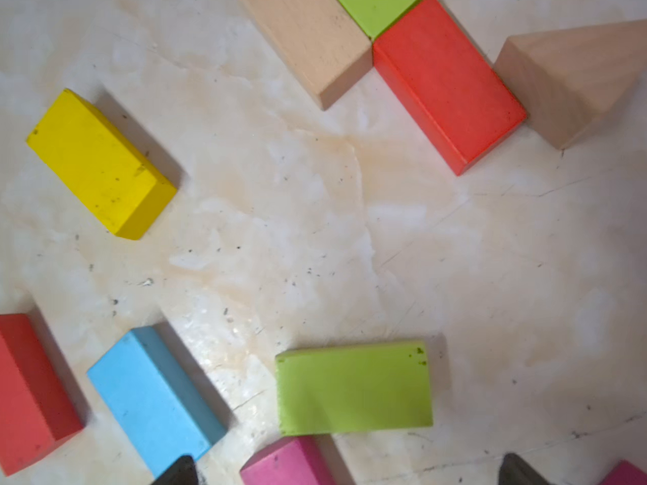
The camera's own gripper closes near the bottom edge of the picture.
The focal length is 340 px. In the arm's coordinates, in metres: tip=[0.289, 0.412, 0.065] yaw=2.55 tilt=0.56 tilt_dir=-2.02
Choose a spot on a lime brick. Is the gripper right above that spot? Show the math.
Lime brick: at (361, 388)
Going straight down, the gripper lands at: (352, 434)
Error right in the picture ≈ 0.003 m
Error up in the picture ≈ 0.017 m
Picture right, in the arm's axes = (cos(yaw), sin(yaw)) = (cos(2.55), sin(2.55)) = (-0.830, 0.558)
Picture up, in the arm's axes = (-sin(yaw), cos(yaw)) = (-0.558, -0.830)
Move = error right × picture right + error up × picture up = 0.003 × (-0.830, 0.558) + 0.017 × (-0.558, -0.830) = (-0.012, -0.012) m
Target = tip + move = (0.289, 0.412) + (-0.012, -0.012) = (0.277, 0.400) m
Distance to move = √((-0.012)² + (-0.012)²) = 0.017 m
Lined up (within 0.02 m)? 0.017 < 0.02, so yes
